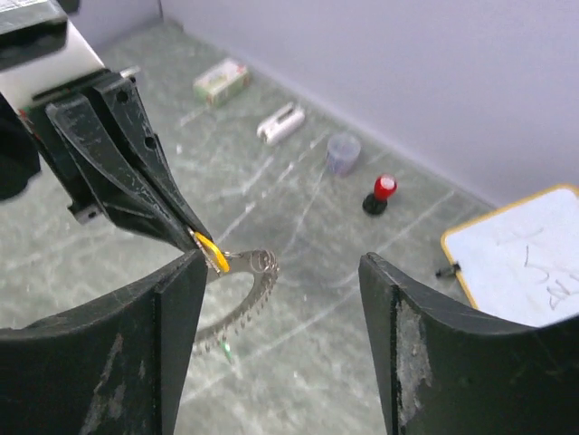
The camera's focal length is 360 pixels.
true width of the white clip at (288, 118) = 47 millimetres.
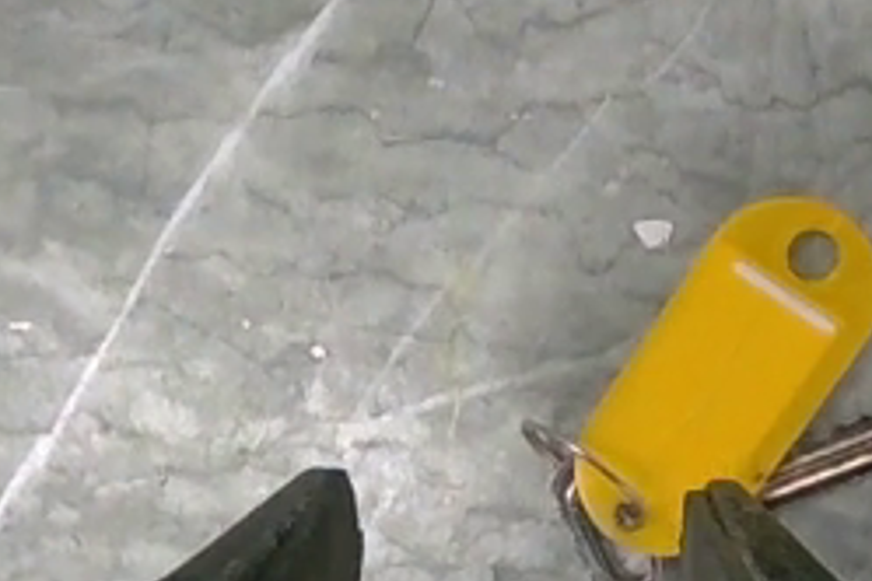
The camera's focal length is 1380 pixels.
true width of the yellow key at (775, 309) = 21 millimetres.
